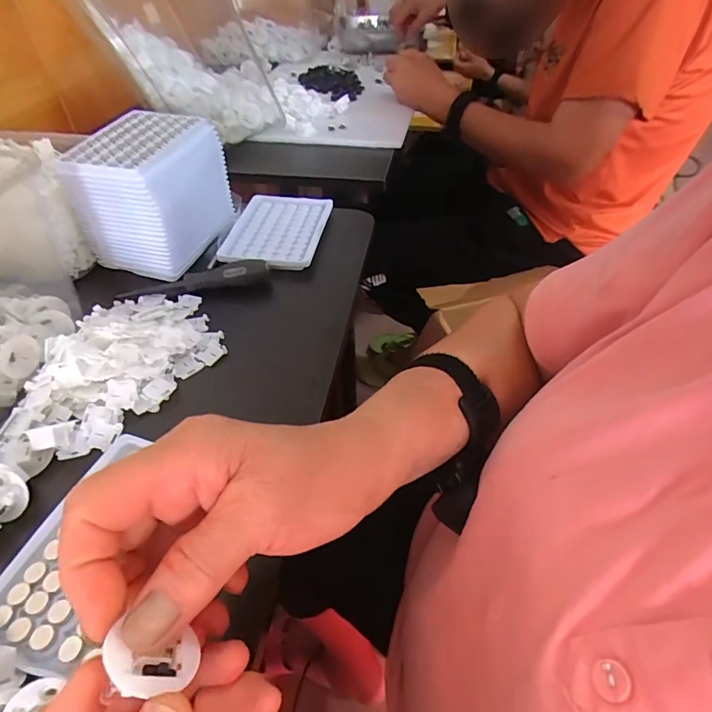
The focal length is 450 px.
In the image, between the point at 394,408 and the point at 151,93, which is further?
the point at 151,93

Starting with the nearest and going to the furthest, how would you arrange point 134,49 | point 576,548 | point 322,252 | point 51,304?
point 576,548, point 51,304, point 322,252, point 134,49

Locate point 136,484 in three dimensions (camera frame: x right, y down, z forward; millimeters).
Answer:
(-79, 46, 161)

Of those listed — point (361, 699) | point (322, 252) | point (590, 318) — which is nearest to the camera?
point (590, 318)

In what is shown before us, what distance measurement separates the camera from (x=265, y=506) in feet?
0.530

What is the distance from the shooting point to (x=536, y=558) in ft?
0.646

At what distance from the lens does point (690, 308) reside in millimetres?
188

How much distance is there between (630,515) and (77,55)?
89.1cm

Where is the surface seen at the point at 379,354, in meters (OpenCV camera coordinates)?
(0.070, -0.005, 1.336)

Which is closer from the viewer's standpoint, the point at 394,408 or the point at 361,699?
the point at 394,408

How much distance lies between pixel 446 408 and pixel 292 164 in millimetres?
512

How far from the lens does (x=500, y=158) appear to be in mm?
711

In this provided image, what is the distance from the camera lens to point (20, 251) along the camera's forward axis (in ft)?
1.380

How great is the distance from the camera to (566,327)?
268 millimetres

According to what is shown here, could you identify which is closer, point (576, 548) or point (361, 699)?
point (576, 548)

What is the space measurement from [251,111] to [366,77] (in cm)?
35.2

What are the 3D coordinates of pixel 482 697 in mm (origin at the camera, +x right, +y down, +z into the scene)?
(58, 156, 205)

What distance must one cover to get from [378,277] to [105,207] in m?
0.559

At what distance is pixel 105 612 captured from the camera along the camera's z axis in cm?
15.7

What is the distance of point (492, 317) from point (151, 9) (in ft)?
2.381

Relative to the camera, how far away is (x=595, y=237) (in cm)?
79.8

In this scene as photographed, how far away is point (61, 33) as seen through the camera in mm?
639

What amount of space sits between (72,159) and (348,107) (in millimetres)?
465
